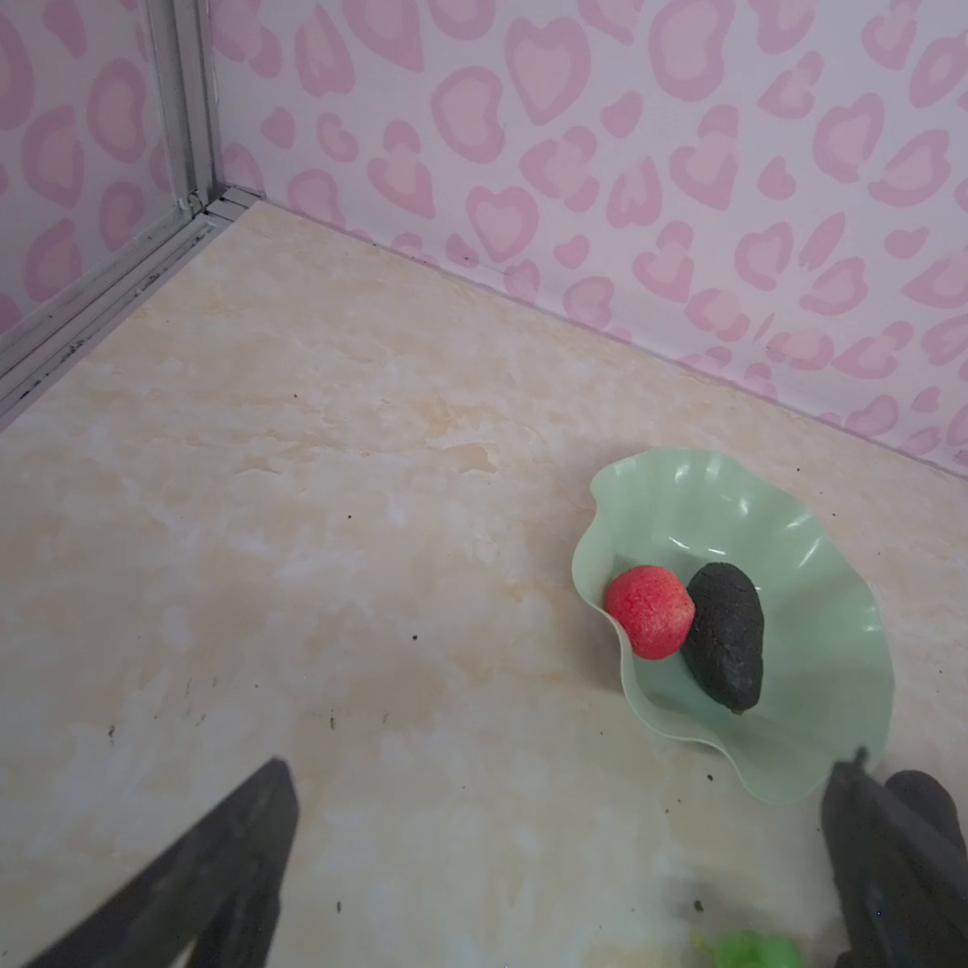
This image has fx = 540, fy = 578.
**Question:** Imagine wiping the image blank with a sideways stroke beginning at the right border. Does the red fruit at <647, 599> vanish ahead of the centre point?
**Answer:** Yes

**Question:** Which border of the frame, left or right, lies nearest the dark fruit at <722, 650>?
**Answer:** Right

**Question:** If the fruit bowl at <684, 509> must leave the photo by the nearest side, which way does it travel, right or left?
**Answer:** Right

**Question:** Which way should the red fruit at <647, 599> be pushed to move it toward the nearest side edge of the photo, left or right?
**Answer:** Right

